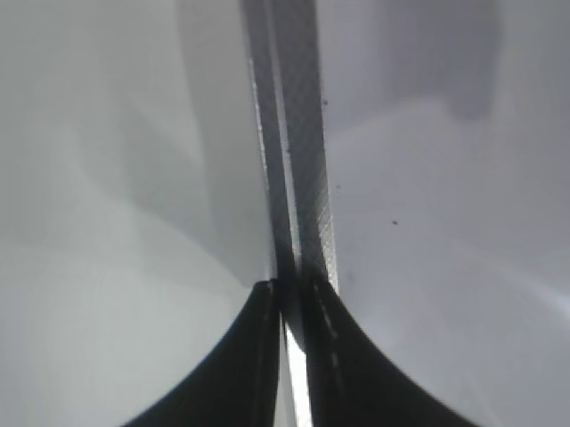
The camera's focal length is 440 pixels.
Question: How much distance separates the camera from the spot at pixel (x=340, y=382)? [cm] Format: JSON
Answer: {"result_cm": 7.2}

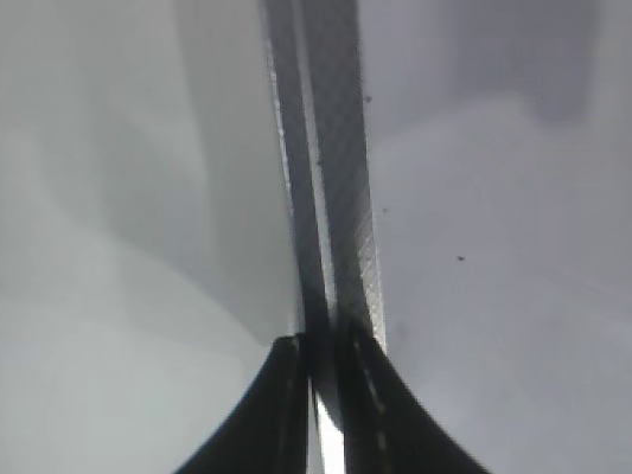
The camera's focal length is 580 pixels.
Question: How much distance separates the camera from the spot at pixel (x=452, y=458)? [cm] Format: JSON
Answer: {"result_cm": 7.6}

